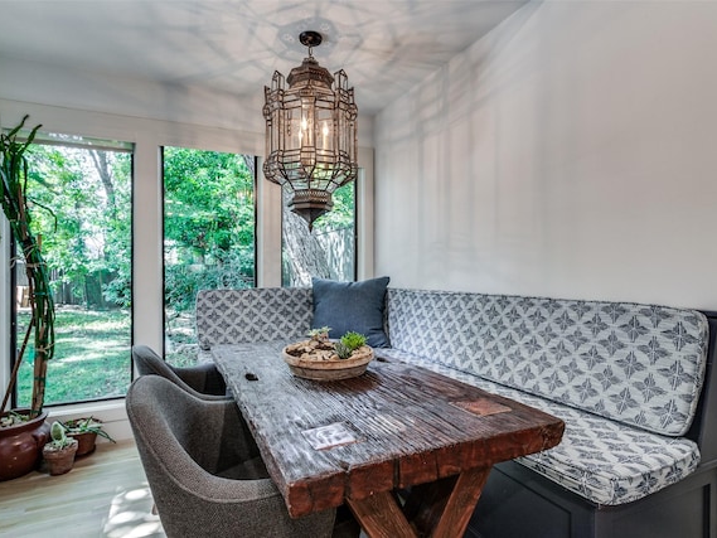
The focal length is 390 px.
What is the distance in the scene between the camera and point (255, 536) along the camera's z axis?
91 centimetres

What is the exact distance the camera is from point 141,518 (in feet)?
6.08

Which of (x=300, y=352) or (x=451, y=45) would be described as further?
(x=451, y=45)

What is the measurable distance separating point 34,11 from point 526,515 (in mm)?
3355

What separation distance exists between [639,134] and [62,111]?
134 inches

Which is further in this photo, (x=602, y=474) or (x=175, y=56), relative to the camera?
(x=175, y=56)

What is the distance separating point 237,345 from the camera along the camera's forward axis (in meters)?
2.32

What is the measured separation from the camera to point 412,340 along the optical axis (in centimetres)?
264

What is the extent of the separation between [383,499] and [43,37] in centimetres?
309

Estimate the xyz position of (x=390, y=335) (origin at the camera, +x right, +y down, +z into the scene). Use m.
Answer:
(0.23, 0.50, 2.89)

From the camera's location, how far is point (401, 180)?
3.24m

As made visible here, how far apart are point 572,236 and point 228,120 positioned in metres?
2.64

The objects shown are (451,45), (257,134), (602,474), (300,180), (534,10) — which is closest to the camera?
(602,474)

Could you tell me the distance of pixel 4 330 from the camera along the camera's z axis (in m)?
2.46

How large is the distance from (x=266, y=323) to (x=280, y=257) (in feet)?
1.97

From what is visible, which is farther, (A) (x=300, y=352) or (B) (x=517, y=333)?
(B) (x=517, y=333)

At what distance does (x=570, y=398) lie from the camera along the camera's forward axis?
1.69 metres

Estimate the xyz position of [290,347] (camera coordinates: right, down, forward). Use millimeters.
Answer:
(-308, 351, 1729)

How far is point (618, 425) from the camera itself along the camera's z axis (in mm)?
1501

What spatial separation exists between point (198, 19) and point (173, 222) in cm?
145

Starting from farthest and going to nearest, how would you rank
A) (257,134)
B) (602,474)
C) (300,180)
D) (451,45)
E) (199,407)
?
(257,134) → (451,45) → (300,180) → (199,407) → (602,474)

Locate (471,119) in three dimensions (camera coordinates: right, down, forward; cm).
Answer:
(73, -97, 251)

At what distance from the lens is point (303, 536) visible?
3.18 feet
